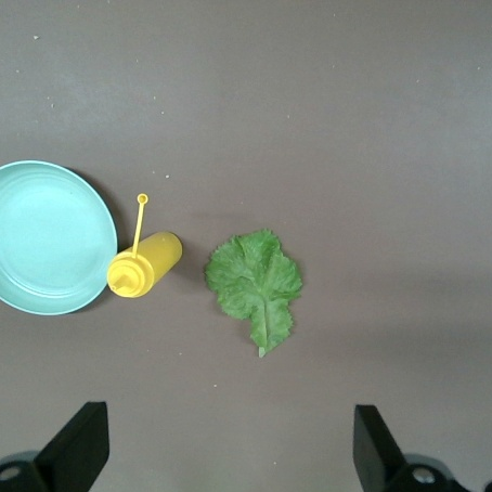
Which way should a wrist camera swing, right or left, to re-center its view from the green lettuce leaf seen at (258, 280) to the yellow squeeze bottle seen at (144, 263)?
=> left
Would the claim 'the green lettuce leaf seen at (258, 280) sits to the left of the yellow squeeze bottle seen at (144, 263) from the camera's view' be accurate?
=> no
